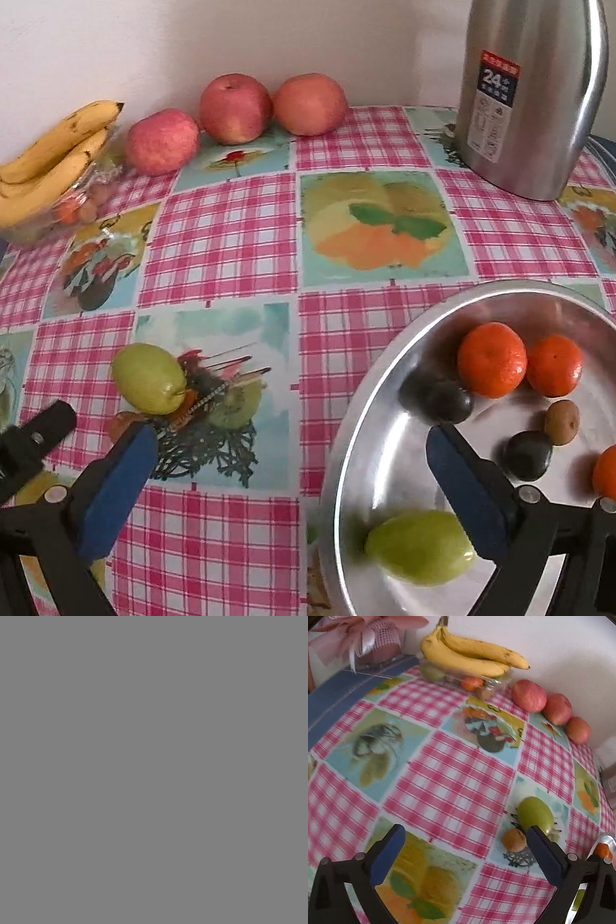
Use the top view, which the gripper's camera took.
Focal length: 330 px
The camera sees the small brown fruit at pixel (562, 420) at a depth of 133 mm.
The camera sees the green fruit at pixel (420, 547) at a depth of 108 mm.
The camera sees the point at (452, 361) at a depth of 172 mm.
